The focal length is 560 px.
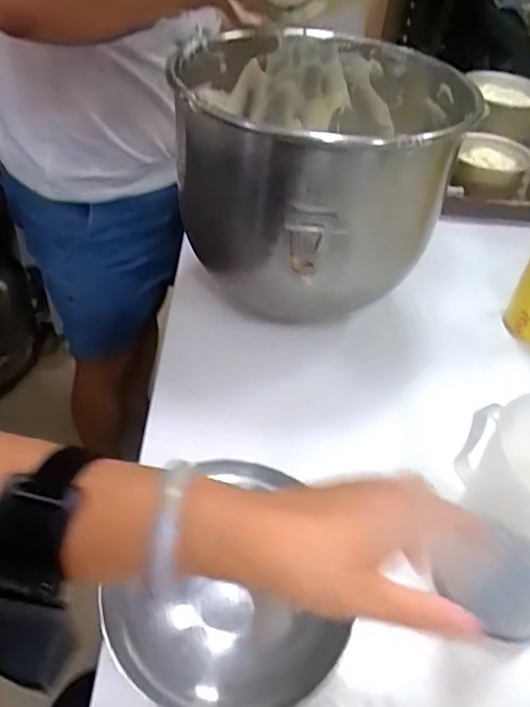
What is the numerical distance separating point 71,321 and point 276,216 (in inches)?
25.68

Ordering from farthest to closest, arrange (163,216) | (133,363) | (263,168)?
1. (133,363)
2. (163,216)
3. (263,168)

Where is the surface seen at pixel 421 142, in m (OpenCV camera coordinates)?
(0.148, -0.198, 0.528)

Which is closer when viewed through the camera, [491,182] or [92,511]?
[92,511]

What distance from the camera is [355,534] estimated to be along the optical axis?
0.916 ft

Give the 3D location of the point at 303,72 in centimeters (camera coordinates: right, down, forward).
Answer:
(5.3, -38.4, 76.6)

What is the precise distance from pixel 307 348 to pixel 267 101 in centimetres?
36.6

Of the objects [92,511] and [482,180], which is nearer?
[92,511]

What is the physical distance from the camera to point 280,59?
744 millimetres

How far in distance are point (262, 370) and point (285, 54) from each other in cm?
41.8

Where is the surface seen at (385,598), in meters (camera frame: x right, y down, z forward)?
(0.060, 0.121, 0.278)

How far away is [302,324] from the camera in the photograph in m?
0.755

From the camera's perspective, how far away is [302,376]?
77.4cm

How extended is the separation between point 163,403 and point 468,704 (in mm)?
484

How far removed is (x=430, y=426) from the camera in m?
0.756

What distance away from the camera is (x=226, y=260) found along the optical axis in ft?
2.454

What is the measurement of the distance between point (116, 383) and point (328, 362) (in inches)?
24.46

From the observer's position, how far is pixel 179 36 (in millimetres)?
782

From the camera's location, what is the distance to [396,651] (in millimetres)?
487

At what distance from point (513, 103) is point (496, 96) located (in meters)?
0.049

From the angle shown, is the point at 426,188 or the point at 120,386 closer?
the point at 426,188

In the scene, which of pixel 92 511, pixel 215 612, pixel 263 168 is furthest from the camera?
pixel 263 168

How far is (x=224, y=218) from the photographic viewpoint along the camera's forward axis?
71.7cm
